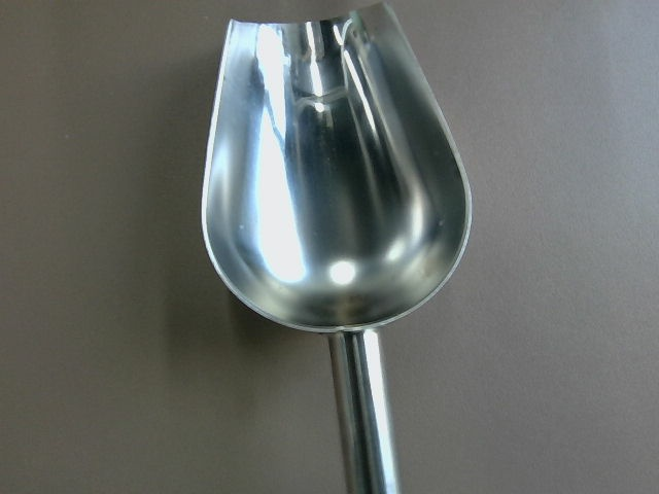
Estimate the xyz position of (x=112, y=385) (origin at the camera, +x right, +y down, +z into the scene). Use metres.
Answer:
(-0.093, 0.060, 0.203)

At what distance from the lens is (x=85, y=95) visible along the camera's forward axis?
0.713 feet

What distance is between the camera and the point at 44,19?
222mm

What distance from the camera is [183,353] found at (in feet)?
0.671

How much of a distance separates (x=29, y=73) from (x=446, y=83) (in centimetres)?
19.2

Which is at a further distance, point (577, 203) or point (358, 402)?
point (577, 203)

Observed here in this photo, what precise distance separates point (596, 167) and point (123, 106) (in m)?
0.216

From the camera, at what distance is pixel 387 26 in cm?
20.1

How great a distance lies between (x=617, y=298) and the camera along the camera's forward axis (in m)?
0.208

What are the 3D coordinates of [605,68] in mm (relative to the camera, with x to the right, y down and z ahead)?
(127, -82, 220)

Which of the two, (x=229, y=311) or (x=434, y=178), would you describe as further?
(x=229, y=311)

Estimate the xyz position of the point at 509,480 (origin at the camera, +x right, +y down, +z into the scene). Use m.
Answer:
(0.075, 0.099, 0.199)

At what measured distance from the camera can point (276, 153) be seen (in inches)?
7.63

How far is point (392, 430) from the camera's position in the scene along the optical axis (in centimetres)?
20.1

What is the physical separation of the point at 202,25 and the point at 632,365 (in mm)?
246

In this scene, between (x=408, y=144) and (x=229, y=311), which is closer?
(x=408, y=144)

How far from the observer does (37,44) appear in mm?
220

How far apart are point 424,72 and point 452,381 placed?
0.456 feet

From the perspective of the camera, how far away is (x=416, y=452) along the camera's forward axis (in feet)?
0.658

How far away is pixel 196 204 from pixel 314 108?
67 mm

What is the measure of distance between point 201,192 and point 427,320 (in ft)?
0.376
